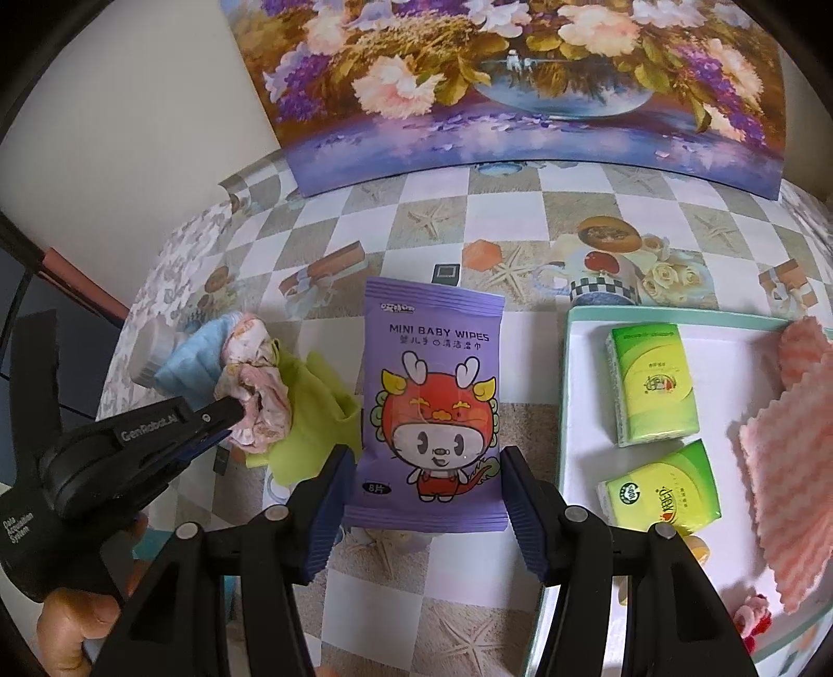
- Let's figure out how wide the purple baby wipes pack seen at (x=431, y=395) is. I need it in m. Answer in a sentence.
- From the image, the width of the purple baby wipes pack seen at (x=431, y=395) is estimated at 0.050 m.
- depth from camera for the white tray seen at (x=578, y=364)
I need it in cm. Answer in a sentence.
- From the viewpoint of this photo, the white tray seen at (x=578, y=364) is 17.2 cm away.
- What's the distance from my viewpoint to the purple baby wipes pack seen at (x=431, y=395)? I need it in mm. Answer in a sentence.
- The purple baby wipes pack seen at (x=431, y=395) appears at a camera distance of 116 mm.
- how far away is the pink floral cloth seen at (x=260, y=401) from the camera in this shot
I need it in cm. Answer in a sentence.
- The depth of the pink floral cloth seen at (x=260, y=401) is 18.0 cm.
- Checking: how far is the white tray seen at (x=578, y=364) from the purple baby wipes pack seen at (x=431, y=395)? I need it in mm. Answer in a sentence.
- The estimated distance from the purple baby wipes pack seen at (x=431, y=395) to the white tray seen at (x=578, y=364) is 106 mm.
